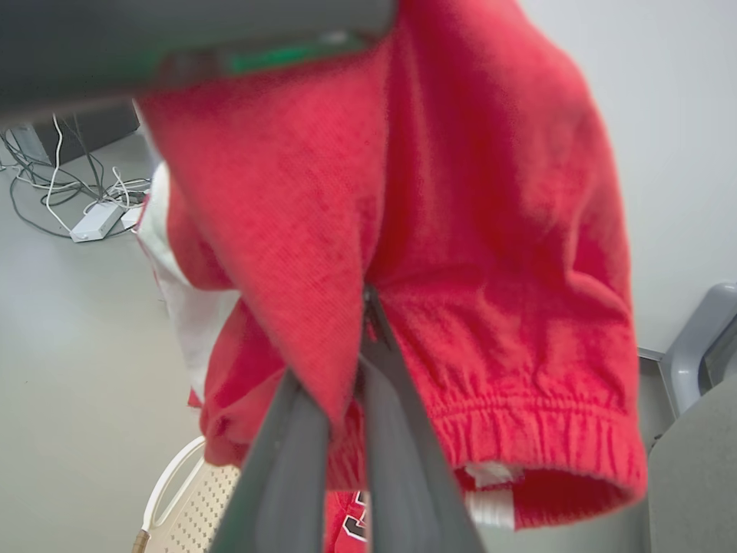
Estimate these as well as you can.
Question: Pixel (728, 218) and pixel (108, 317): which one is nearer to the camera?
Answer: pixel (728, 218)

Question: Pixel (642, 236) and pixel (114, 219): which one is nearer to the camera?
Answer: pixel (642, 236)

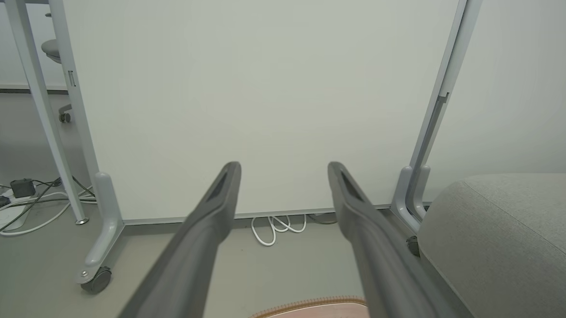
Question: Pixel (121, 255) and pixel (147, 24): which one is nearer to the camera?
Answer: pixel (147, 24)

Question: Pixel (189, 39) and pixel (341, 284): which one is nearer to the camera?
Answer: pixel (189, 39)

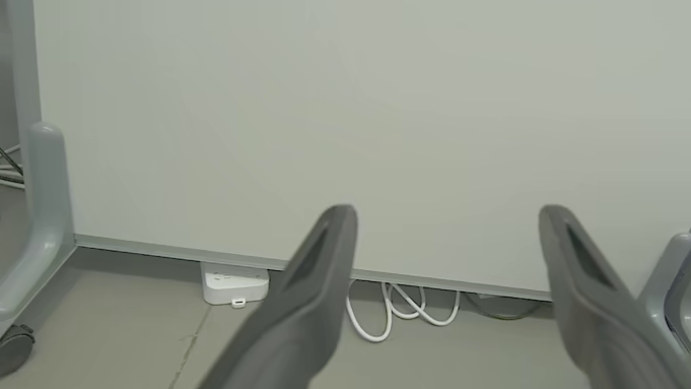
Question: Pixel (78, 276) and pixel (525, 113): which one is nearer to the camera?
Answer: pixel (525, 113)

